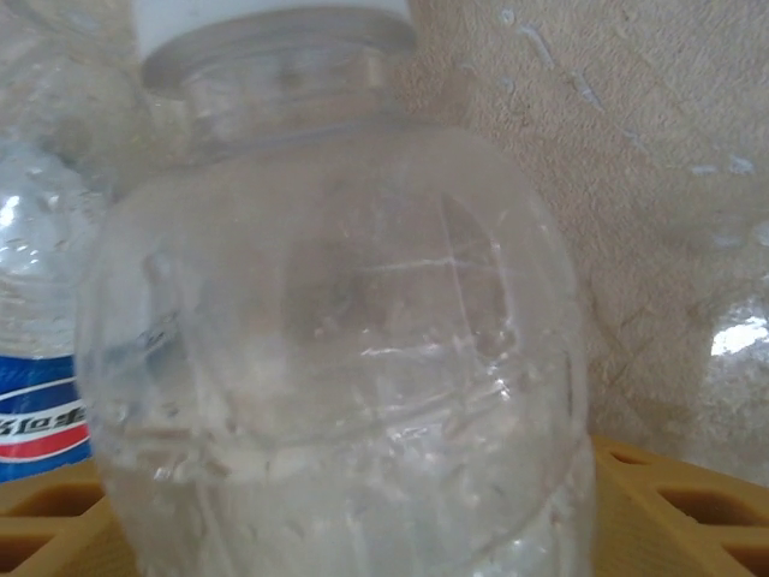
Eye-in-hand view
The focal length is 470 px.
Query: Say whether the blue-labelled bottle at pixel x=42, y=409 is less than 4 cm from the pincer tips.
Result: No
